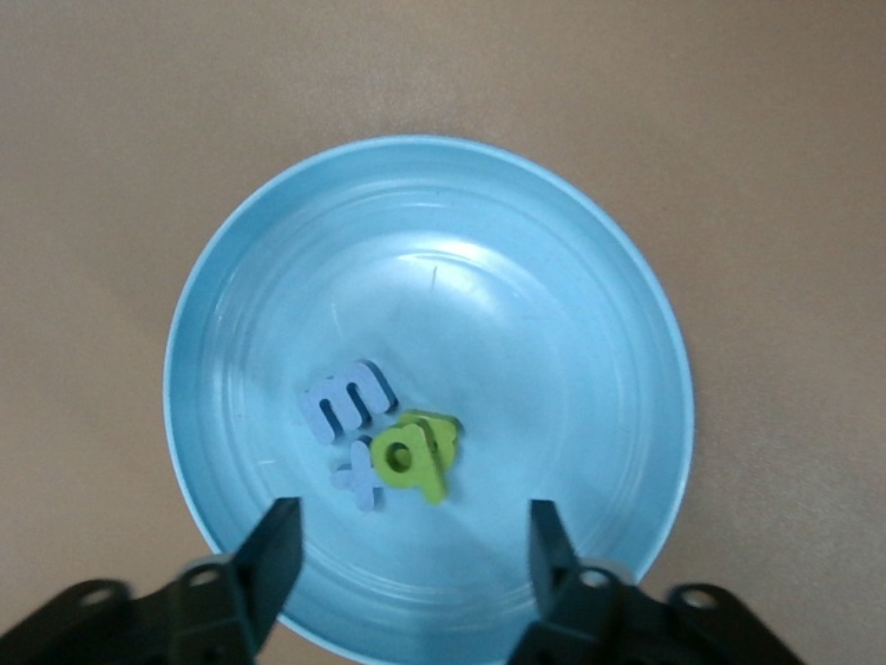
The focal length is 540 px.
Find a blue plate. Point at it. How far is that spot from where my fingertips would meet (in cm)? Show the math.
Where the fingertips would meet: pixel (413, 541), depth ≈ 16.4 cm
Blue plate: pixel (438, 259), depth ≈ 20.7 cm
Ahead = object depth - fingertip depth = 20.7 - 16.4 = 4.3 cm
Right of the fingertips ≈ 0.7 cm
Down from the fingertips ≈ -9.2 cm
Total distance = sqrt(ahead^2 + right^2 + down^2) = sqrt(4.3^2 + 0.7^2 + (-9.2)^2) = 10.2 cm
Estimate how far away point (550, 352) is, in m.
0.200
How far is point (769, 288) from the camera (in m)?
0.192
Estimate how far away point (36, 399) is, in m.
0.259
